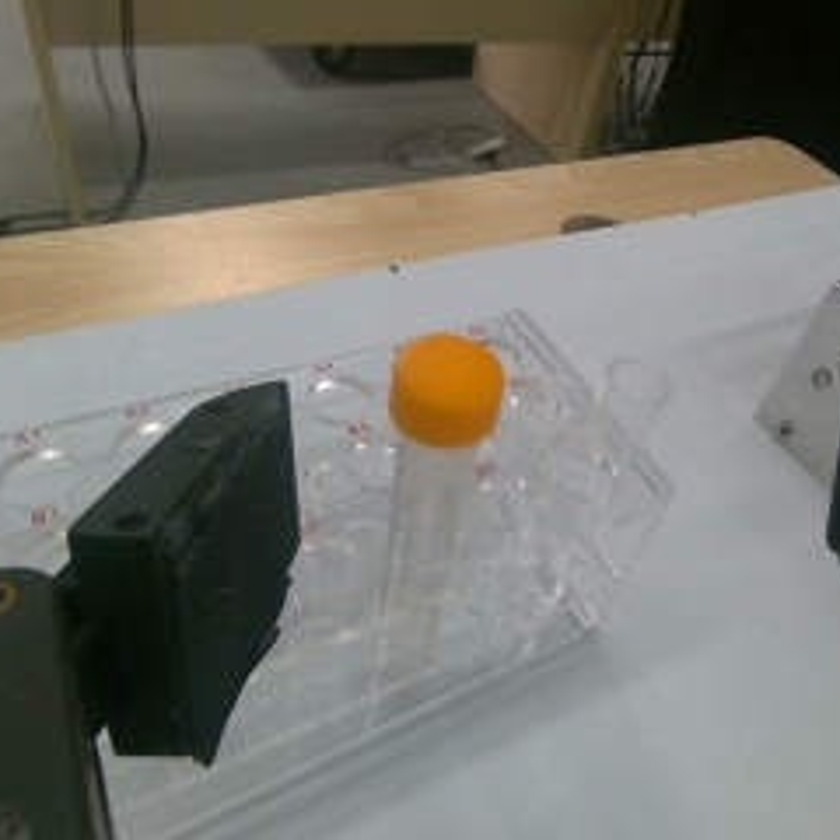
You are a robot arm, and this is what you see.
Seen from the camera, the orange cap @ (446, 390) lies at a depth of 14 centimeters.
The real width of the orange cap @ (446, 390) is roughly 2 centimeters.
